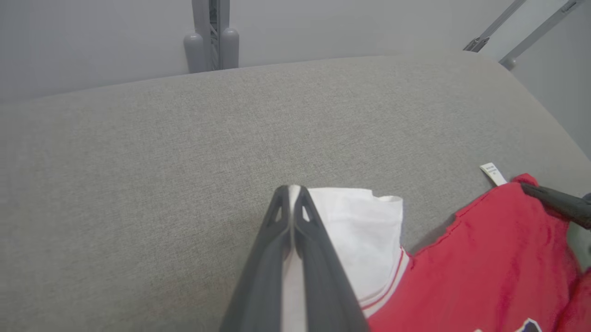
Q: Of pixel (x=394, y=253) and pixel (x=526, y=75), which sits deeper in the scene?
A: Pixel (x=526, y=75).
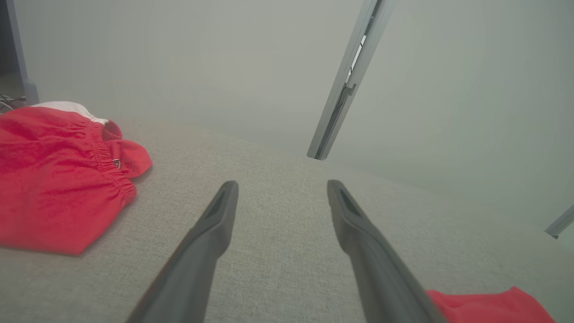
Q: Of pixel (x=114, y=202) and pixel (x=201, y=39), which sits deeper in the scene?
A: Pixel (x=201, y=39).
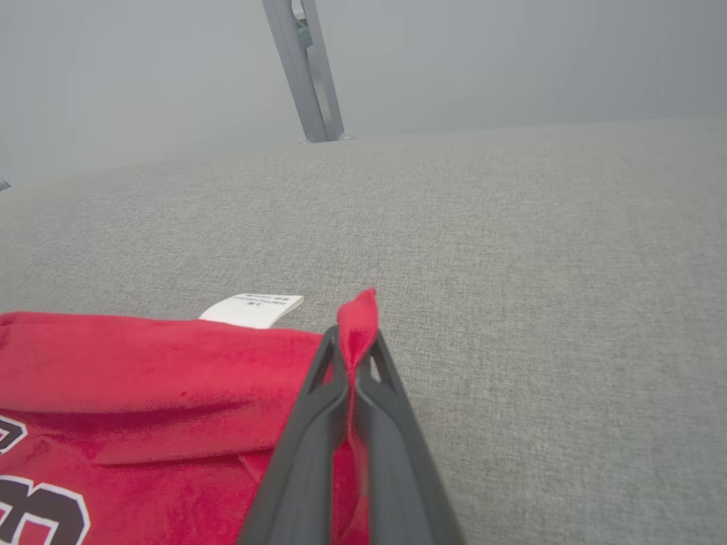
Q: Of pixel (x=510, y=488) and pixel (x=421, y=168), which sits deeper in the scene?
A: Pixel (x=421, y=168).
